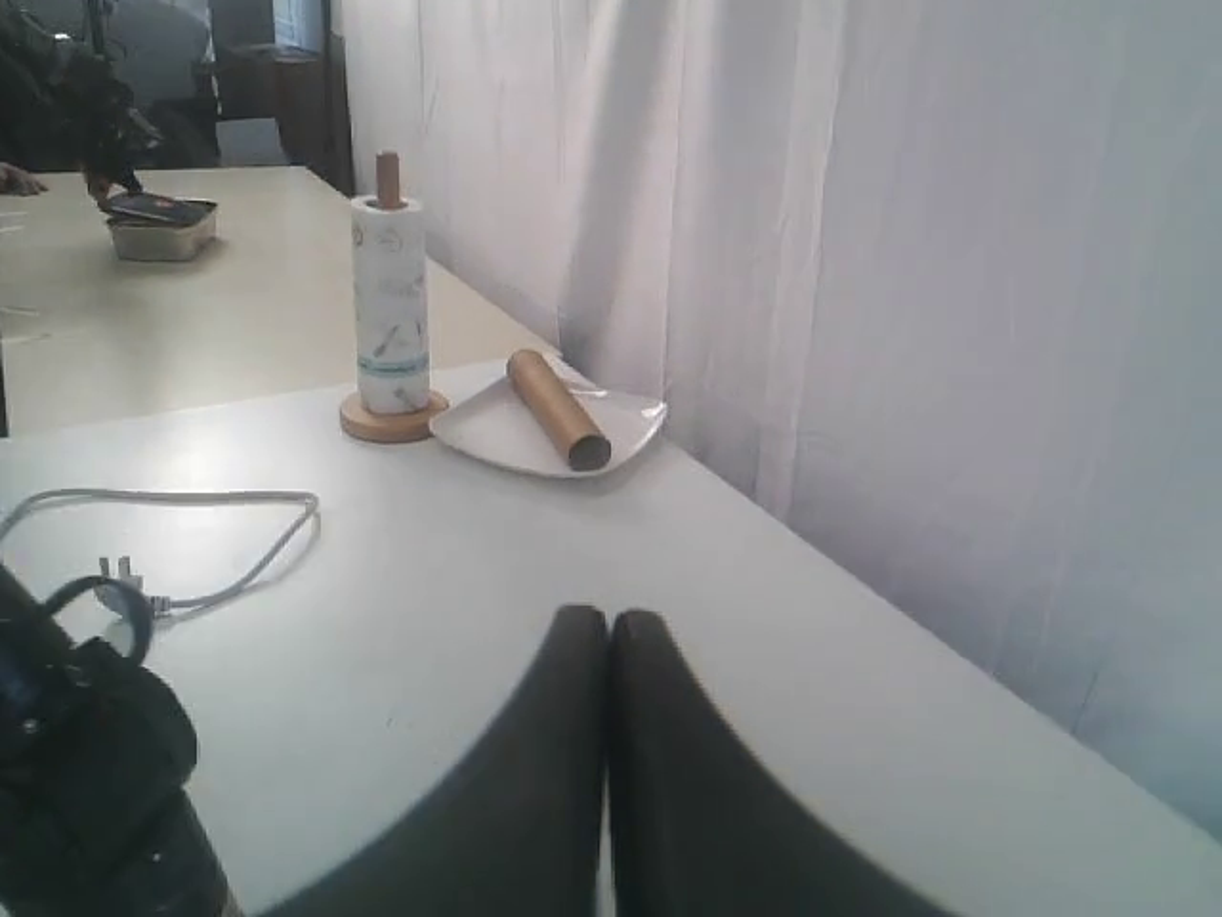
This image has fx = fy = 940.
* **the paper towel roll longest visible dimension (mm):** 232
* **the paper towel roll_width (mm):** 74
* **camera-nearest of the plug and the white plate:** plug
